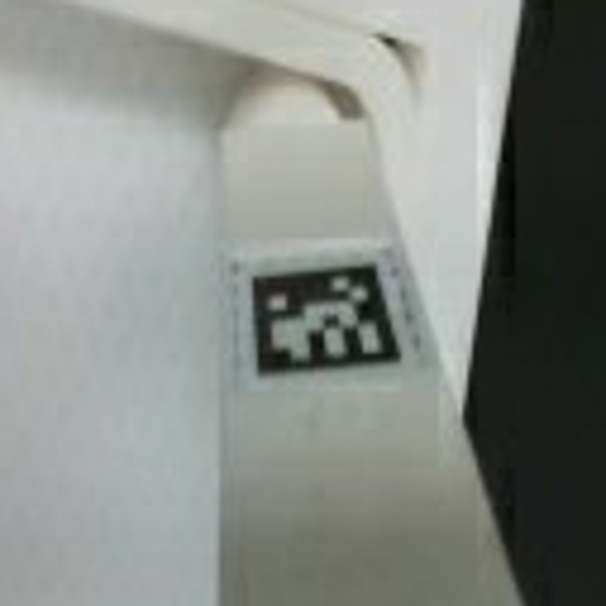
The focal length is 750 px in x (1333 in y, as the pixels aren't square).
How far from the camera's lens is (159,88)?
0.188m

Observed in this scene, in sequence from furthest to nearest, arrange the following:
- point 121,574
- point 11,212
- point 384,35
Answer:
point 121,574 → point 11,212 → point 384,35

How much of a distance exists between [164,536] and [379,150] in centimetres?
8.8

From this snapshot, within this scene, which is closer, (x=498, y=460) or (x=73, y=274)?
(x=73, y=274)

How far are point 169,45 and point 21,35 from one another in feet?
0.111

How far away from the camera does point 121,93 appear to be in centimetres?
18.7

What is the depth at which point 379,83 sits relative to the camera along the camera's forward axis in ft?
0.552

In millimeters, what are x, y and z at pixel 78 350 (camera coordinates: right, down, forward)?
(-58, 7, 197)

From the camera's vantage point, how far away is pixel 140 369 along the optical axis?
0.658 ft

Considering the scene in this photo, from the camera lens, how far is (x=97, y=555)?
0.682 ft

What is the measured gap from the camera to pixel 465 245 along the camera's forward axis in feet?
0.581

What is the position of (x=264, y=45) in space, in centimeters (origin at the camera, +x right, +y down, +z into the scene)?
(-0.8, -3.1, 16.5)

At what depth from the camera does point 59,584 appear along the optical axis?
0.682ft

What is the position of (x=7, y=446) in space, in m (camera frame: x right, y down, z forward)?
(-0.077, 0.021, 0.200)

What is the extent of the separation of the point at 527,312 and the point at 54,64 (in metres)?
0.130

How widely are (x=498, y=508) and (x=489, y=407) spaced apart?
0.063 ft

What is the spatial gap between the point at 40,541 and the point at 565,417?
15.1cm

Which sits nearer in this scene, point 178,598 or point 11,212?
point 11,212

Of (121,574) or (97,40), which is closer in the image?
(97,40)

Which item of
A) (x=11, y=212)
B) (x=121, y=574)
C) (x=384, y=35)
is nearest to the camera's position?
(x=384, y=35)

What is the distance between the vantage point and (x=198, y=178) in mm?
194

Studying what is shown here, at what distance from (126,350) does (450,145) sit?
0.291 ft

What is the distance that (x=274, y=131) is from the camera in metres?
0.171
